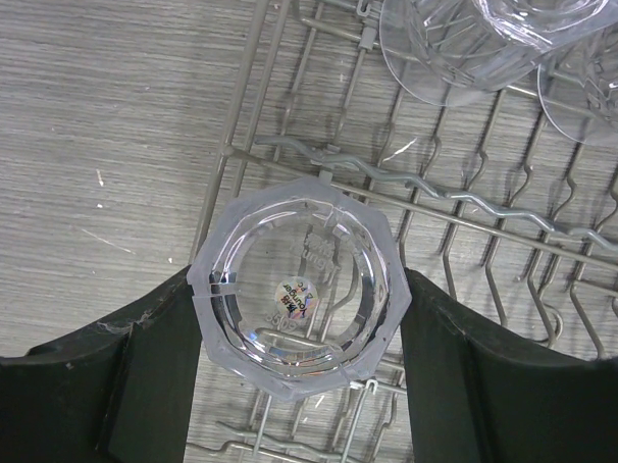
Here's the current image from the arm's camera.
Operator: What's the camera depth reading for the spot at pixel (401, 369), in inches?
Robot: ~10.4 inches
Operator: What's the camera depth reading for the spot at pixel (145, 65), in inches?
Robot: ~9.4 inches
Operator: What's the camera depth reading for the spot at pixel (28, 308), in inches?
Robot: ~10.3 inches
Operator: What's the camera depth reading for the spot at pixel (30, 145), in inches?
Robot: ~9.7 inches
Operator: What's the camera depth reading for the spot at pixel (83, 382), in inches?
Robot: ~2.5 inches
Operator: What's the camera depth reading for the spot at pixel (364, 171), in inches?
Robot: ~9.7 inches
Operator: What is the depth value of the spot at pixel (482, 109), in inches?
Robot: ~9.5 inches
